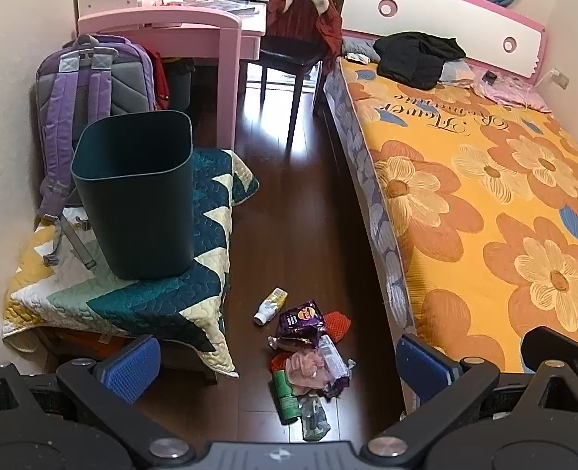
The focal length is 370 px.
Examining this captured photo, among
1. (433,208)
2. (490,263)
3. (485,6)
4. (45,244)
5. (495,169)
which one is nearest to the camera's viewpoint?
(45,244)

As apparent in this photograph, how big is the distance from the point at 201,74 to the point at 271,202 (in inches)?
42.90

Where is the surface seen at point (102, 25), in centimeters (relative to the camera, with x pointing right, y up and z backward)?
(-54.0, 62.1, -86.1)

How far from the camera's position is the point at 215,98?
2162mm

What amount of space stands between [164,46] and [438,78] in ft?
4.708

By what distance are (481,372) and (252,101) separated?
7.548 feet

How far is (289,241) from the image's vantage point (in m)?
1.428

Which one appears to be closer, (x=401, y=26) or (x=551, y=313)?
(x=551, y=313)

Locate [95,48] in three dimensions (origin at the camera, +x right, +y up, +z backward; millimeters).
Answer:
(-437, 430, -686)

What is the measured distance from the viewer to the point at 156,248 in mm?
696

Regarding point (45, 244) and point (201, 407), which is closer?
point (45, 244)

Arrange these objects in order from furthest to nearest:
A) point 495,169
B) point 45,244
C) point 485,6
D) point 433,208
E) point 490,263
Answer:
1. point 485,6
2. point 495,169
3. point 433,208
4. point 490,263
5. point 45,244

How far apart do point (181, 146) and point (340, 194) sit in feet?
3.356

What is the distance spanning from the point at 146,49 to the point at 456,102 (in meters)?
1.471

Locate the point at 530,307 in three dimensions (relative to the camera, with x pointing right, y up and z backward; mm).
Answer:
(634, -182, -807)

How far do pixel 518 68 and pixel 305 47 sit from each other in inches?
60.56

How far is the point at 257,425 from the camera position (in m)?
0.932

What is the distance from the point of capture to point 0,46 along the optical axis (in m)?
0.544

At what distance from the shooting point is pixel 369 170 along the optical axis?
1250mm

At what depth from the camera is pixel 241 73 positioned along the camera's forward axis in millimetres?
2137

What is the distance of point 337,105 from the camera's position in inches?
67.48

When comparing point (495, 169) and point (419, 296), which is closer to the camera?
point (419, 296)

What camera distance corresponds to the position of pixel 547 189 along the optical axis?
4.061ft
